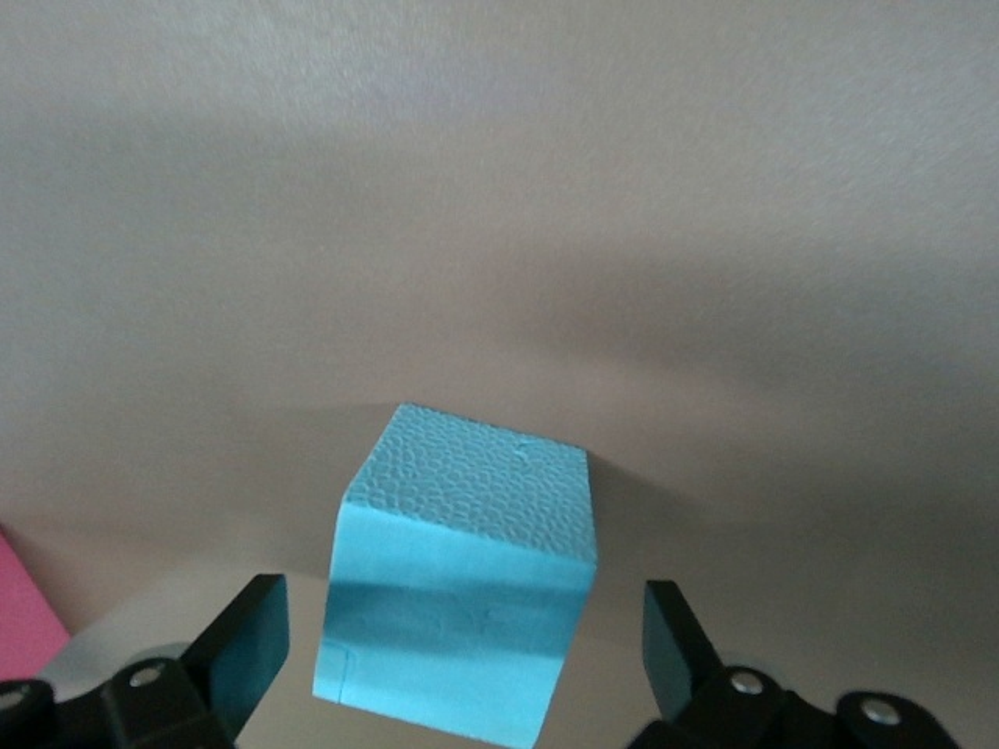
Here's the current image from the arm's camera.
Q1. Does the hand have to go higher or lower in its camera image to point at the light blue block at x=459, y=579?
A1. The gripper should go up.

